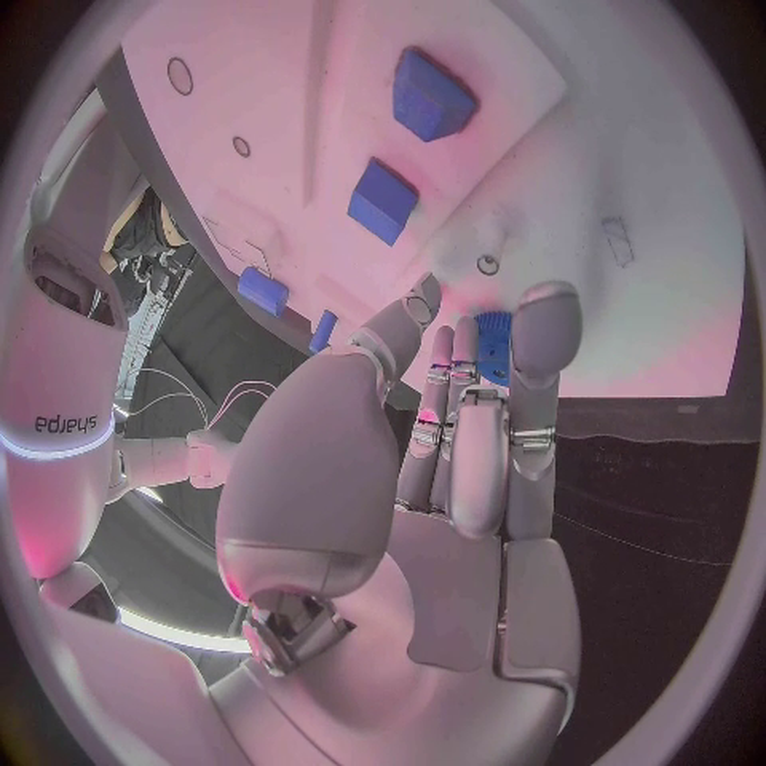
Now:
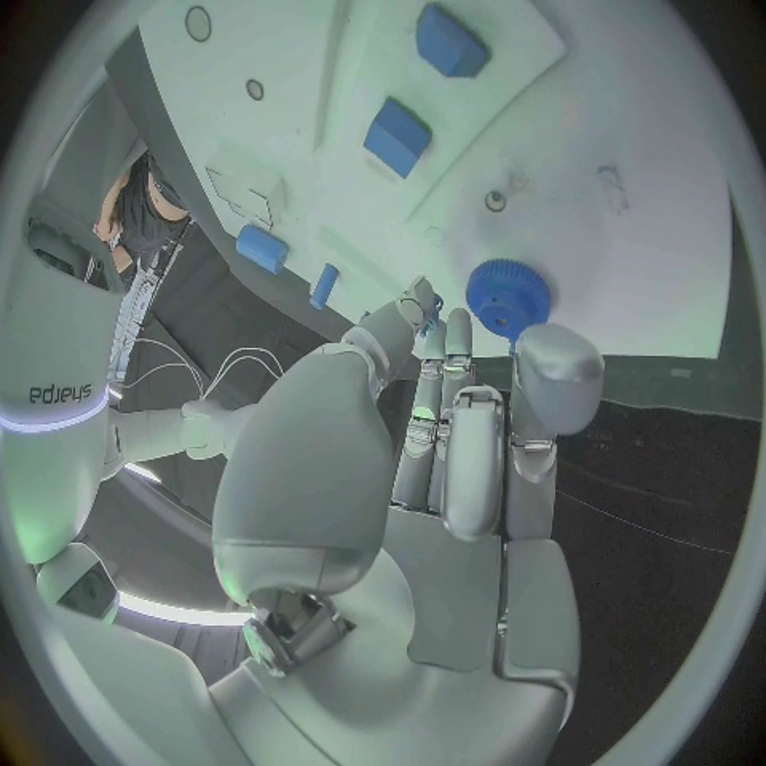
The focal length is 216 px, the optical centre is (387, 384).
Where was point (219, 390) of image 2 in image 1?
[224, 418]
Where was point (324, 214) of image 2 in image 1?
[320, 265]
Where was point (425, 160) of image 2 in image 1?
[413, 221]
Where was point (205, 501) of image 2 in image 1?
[208, 527]
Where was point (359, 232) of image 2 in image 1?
[355, 284]
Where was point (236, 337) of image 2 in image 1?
[243, 366]
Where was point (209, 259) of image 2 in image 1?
[217, 287]
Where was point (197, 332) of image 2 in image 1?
[204, 359]
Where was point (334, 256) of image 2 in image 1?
[332, 303]
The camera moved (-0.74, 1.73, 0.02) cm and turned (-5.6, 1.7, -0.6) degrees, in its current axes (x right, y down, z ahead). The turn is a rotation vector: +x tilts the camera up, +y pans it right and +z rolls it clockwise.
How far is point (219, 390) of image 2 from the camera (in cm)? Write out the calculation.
Same point in image 1: (224, 418)
Lens distortion: too large to triangulate
Estimated depth ≈ 106.1 cm
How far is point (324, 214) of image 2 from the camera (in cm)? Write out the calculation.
Same point in image 1: (320, 265)
Lens distortion: too large to triangulate
Estimated depth ≈ 15.1 cm
